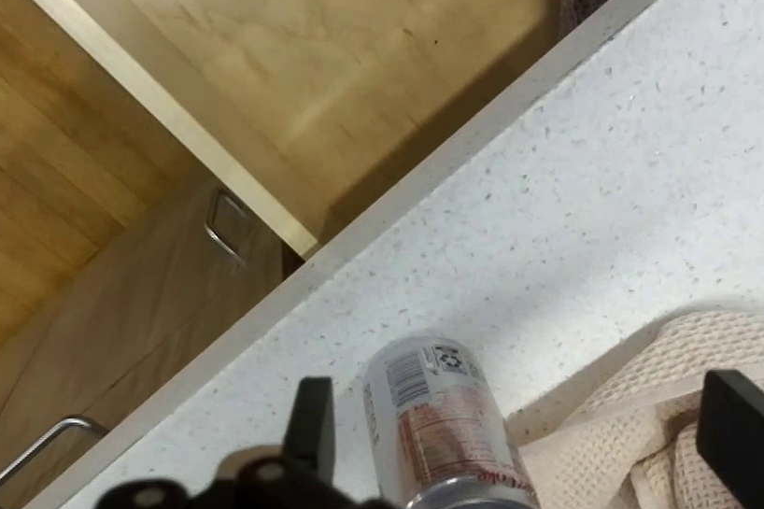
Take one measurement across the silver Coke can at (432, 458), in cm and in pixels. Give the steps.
Real size ≈ 5.2 cm
Edge pixels: (378, 483), (505, 427)
Apparent size = √((505 − 378)² + (483 − 427)²) = 139 px
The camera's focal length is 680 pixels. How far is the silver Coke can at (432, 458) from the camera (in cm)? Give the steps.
Distance = focal length × real size ÷ apparent size = 680 × 5.2 ÷ 139 = 25.4 cm
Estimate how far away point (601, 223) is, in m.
0.29
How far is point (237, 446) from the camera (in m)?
0.31
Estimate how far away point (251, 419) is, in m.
0.31
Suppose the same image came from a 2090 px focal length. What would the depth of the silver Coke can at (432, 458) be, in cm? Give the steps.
Distance = focal length × real size ÷ apparent size = 2090 × 5.2 ÷ 139 = 78.2 cm
